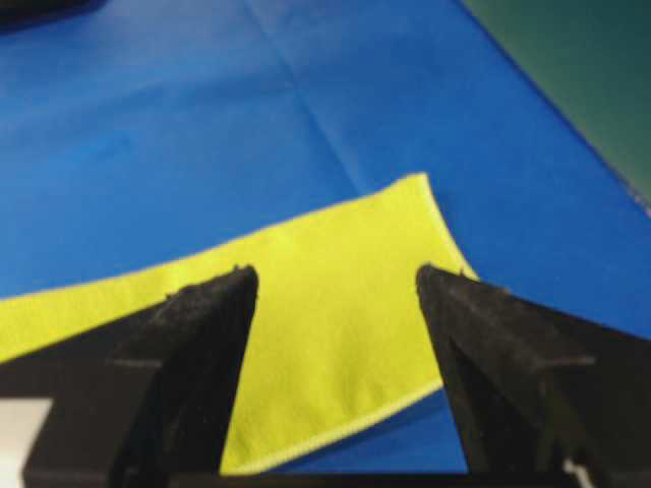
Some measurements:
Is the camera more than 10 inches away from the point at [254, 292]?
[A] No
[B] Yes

A

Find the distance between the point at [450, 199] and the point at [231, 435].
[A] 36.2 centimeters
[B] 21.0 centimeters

B

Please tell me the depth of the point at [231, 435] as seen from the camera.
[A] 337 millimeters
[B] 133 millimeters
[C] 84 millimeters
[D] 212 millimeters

A

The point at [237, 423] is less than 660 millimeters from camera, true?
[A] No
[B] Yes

B

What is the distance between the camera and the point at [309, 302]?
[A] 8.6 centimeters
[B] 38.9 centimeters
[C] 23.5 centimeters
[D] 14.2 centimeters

B

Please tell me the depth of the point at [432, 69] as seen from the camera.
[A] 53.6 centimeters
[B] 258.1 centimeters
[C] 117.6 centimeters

A

